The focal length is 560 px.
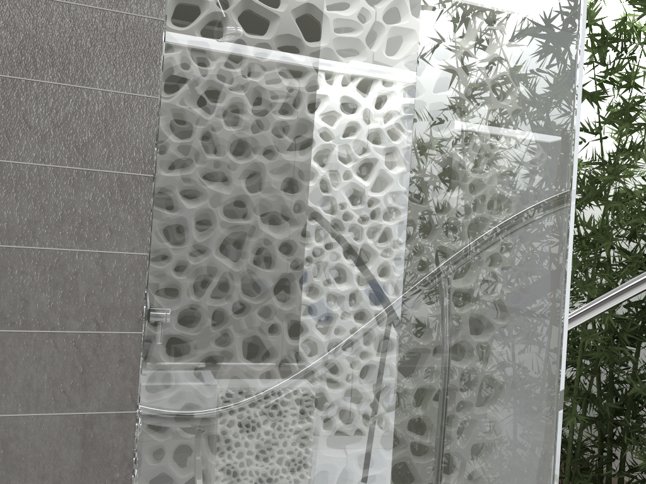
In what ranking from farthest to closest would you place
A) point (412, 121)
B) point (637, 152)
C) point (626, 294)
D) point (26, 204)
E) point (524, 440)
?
1. point (637, 152)
2. point (626, 294)
3. point (524, 440)
4. point (412, 121)
5. point (26, 204)

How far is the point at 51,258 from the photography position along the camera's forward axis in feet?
2.96

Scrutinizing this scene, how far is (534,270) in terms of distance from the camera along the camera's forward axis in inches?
47.0

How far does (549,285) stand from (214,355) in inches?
28.4

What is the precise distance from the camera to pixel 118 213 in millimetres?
931

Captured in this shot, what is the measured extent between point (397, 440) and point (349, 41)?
0.78 metres

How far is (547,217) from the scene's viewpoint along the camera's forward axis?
1.21 meters

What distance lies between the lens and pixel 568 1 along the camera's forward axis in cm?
122

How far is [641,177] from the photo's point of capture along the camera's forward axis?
4.53 metres

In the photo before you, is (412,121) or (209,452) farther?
(412,121)

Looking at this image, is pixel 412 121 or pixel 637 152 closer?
pixel 412 121

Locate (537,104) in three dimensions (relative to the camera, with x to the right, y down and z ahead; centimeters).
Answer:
(46, -29, 119)

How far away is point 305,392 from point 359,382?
0.36 feet

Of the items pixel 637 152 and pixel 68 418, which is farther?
pixel 637 152

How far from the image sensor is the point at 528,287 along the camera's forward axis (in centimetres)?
119

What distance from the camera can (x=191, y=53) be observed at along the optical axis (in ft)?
3.18

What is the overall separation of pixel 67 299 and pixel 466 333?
0.75 meters

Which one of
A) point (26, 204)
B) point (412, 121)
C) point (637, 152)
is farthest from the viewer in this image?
point (637, 152)

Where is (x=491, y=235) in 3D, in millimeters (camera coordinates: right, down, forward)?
(350, -14, 1161)

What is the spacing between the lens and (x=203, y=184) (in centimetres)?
98

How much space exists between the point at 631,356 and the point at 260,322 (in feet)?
10.1

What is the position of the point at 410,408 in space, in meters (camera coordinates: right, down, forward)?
(0.17, 0.33, 1.11)

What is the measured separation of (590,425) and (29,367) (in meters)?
3.79
